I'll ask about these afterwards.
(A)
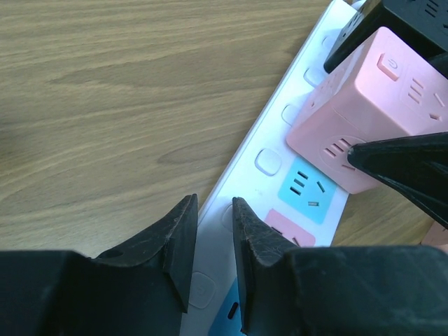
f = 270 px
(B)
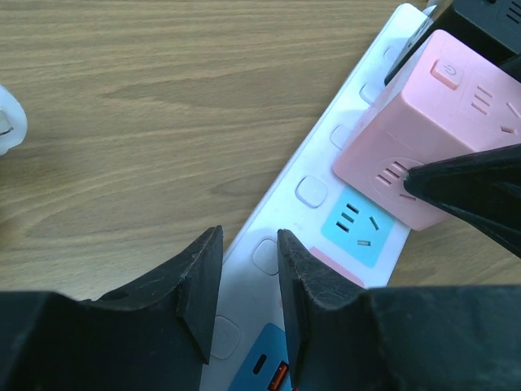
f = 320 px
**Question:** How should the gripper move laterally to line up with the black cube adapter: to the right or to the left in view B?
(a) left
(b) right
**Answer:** (b)

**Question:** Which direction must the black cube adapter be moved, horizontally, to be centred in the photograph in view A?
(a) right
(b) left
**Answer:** (b)

